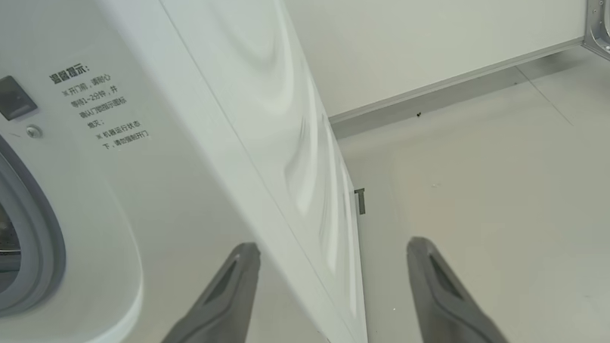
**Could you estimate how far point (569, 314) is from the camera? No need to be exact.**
453 millimeters.

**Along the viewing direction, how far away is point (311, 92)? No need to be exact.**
574 millimeters.

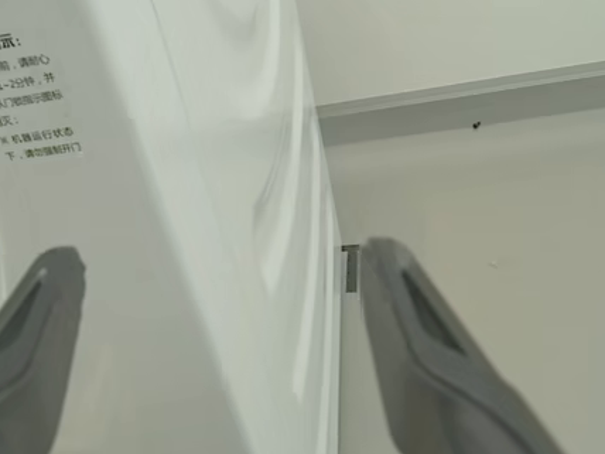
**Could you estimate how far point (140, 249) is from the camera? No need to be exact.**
264 millimeters.

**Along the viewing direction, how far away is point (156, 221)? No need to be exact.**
256 millimeters.

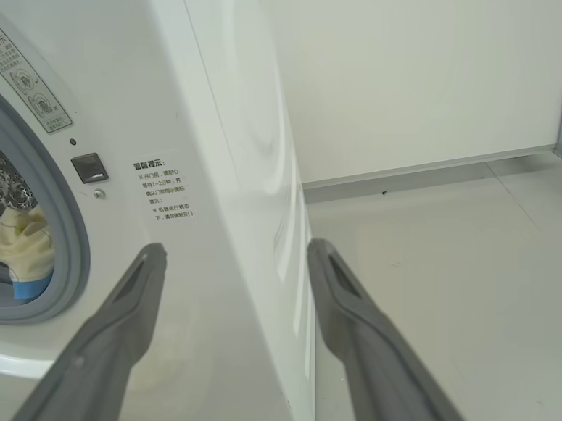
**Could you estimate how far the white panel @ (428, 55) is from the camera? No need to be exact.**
763 millimeters.

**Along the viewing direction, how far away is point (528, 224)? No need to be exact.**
817 millimeters.

